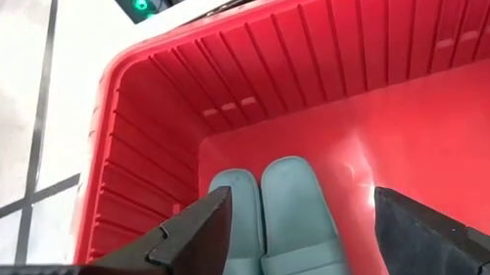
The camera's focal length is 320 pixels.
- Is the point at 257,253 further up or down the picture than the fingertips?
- down
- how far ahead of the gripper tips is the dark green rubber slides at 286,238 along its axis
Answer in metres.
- 0.230 m
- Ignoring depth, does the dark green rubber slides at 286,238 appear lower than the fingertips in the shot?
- yes
